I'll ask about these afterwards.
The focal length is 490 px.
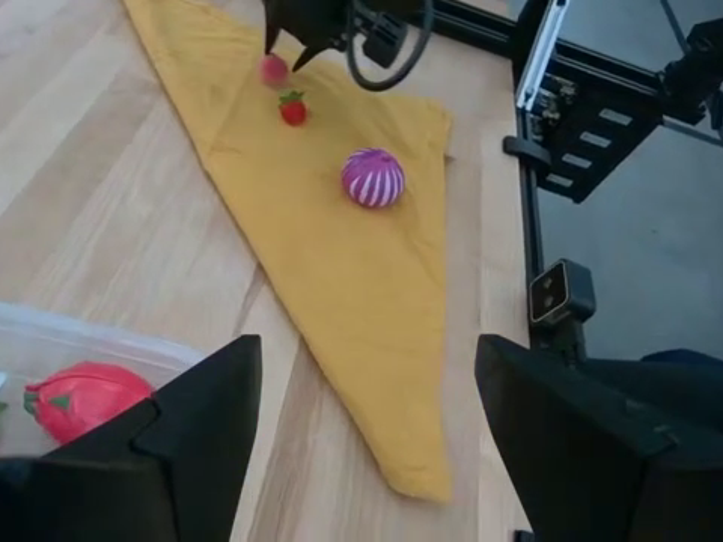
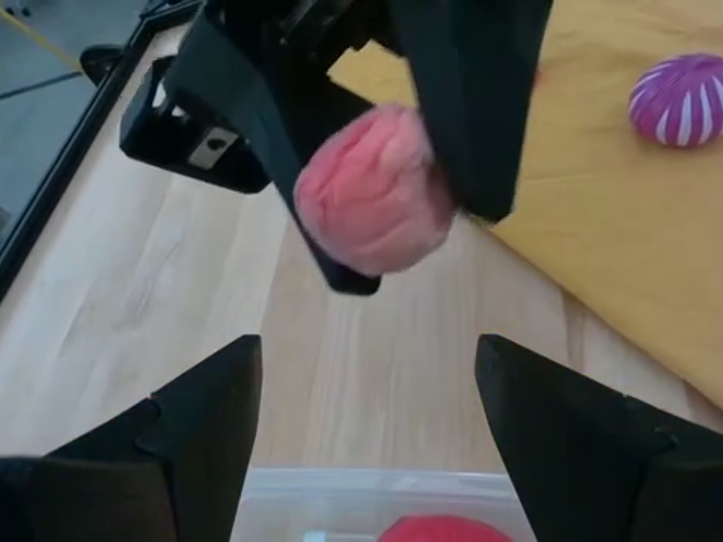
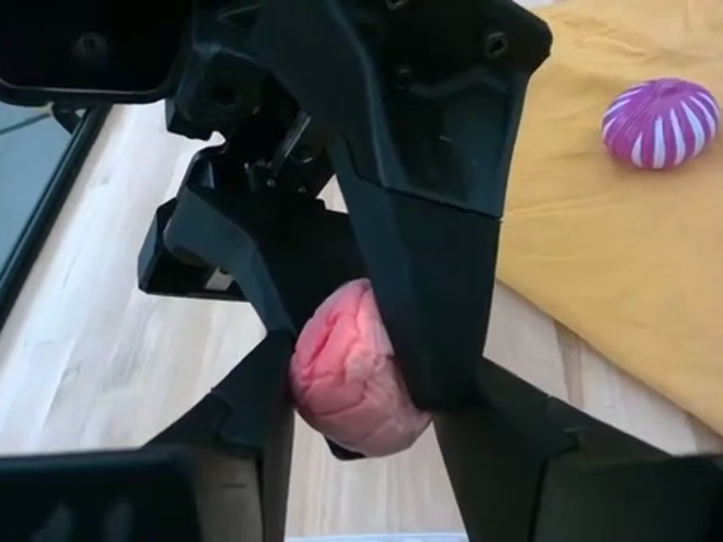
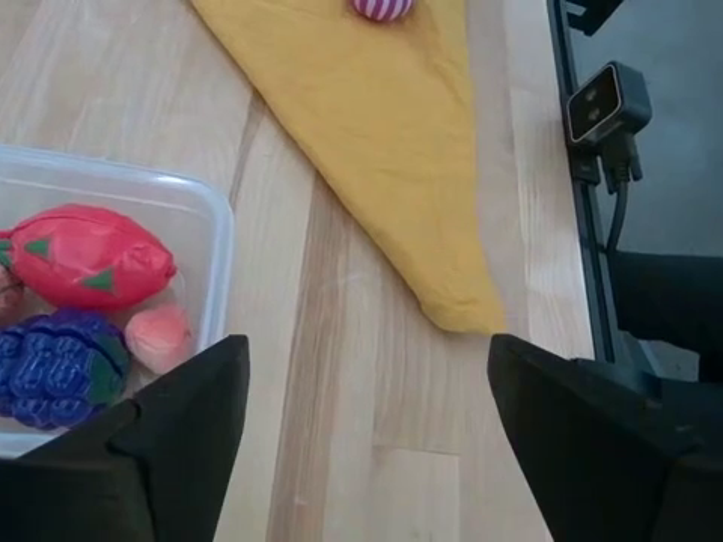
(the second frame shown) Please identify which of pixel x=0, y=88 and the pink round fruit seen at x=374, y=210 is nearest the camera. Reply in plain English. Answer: Should be the pink round fruit seen at x=374, y=210.
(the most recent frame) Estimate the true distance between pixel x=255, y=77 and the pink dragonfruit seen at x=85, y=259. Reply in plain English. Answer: roughly 0.170 m
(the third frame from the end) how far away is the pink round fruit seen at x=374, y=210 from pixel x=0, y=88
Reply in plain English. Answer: approx 4.067 m
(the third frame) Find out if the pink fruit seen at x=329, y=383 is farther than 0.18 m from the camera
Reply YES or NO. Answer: NO
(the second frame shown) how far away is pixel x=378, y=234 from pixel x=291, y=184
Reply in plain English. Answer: I get 0.035 m.
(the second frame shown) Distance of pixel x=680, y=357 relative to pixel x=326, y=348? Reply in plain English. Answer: It comes to 0.182 m.
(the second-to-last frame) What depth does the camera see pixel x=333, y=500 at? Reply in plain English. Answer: Its depth is about 0.258 m.
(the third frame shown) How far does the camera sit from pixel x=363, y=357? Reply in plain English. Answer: Approximately 0.077 m.
